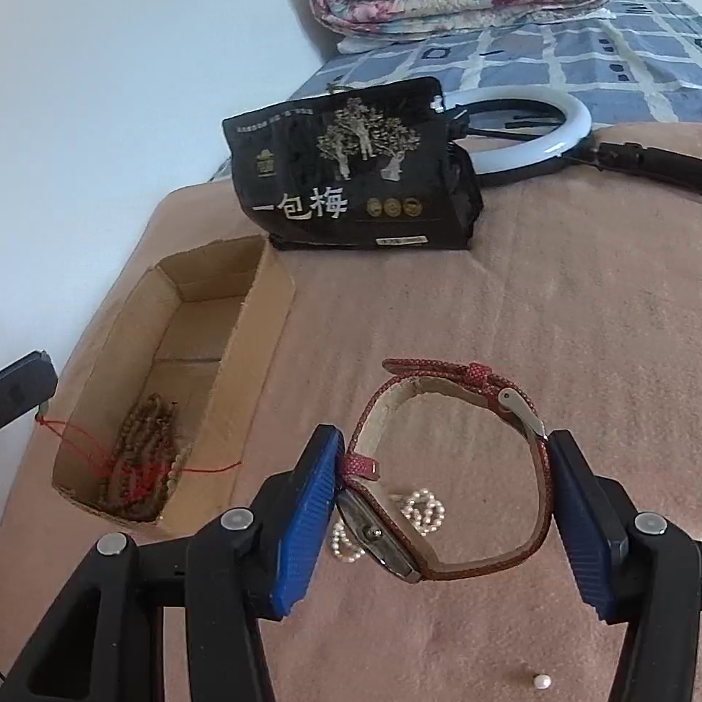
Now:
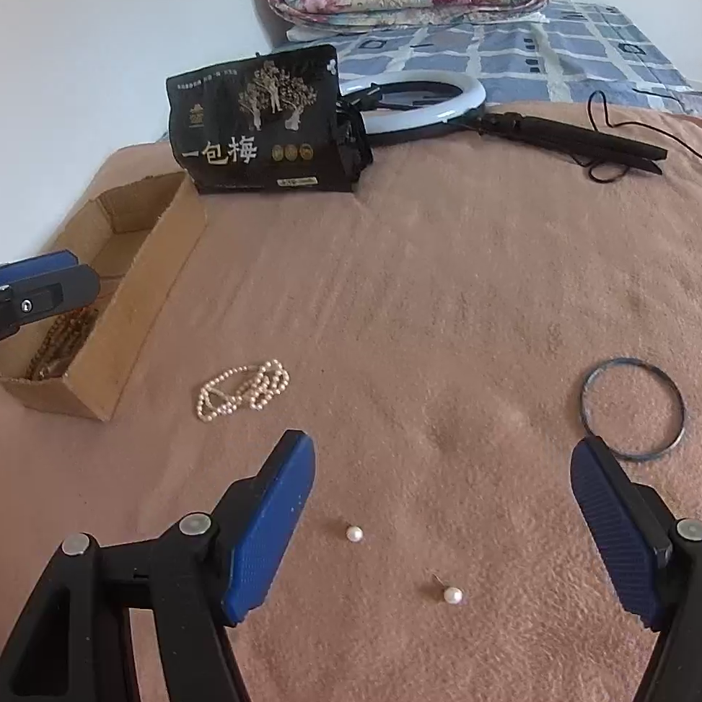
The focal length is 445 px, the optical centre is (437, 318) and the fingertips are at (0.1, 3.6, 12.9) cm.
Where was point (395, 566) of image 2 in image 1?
out of view
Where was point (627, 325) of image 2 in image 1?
out of view
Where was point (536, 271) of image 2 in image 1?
[701, 357]
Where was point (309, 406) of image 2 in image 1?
[474, 545]
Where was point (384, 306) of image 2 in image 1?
[544, 413]
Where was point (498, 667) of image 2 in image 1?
out of view
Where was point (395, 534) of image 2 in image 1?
[583, 676]
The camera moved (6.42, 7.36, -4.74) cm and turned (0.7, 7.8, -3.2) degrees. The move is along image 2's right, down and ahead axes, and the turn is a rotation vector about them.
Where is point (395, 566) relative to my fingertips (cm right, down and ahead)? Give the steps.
In image 1: out of view, so can't triangulate
Depth ~ 20.4 cm
Right of the camera ~ -2.2 cm
Down from the camera ~ 12.8 cm
From the fingertips = (right, down, depth) - fingertips = (-2.2, 12.8, 20.4) - (0.1, 3.6, 12.9) = (-2.3, 9.2, 7.5) cm
Between the fingers? no
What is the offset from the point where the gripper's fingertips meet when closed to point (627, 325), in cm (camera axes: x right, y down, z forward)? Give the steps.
In image 1: out of view, so can't triangulate
Depth ~ 28.8 cm
Right of the camera ~ 13.1 cm
Down from the camera ~ 0.4 cm
From the fingertips = (right, down, depth) - fingertips = (13.1, 0.4, 28.8) - (0.1, 3.6, 12.9) = (13.0, -3.2, 15.9) cm
Between the fingers? no
